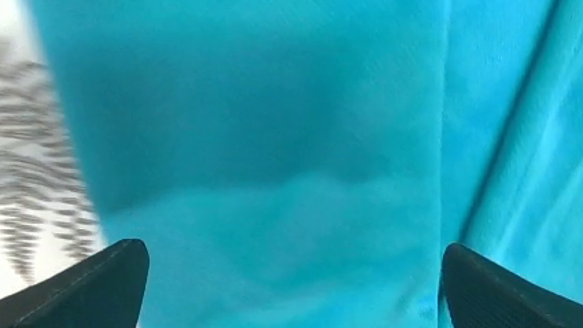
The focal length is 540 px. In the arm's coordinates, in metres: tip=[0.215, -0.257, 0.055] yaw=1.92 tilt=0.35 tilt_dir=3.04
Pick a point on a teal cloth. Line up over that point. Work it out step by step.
Teal cloth: pixel (335, 67)
Going straight down, the gripper lands at: (275, 189)
Gap right in the image ≈ 0.018 m
Gap up in the image ≈ 0.041 m
Image right, in the arm's axes = (cos(yaw), sin(yaw)) = (cos(1.92), sin(1.92)) = (-0.342, 0.940)
Image up, in the arm's axes = (-sin(yaw), cos(yaw)) = (-0.940, -0.342)
Move = gap right * image right + gap up * image up = 0.018 * (-0.342, 0.940) + 0.041 * (-0.940, -0.342) = (-0.045, 0.003) m
Target = tip + move = (0.215, -0.257) + (-0.045, 0.003) = (0.170, -0.254) m
Distance to move = sqrt((-0.045)^2 + 0.003^2) = 0.045 m
Lined up to begin with (within 0.02 m)? 0.045 >= 0.02, so no
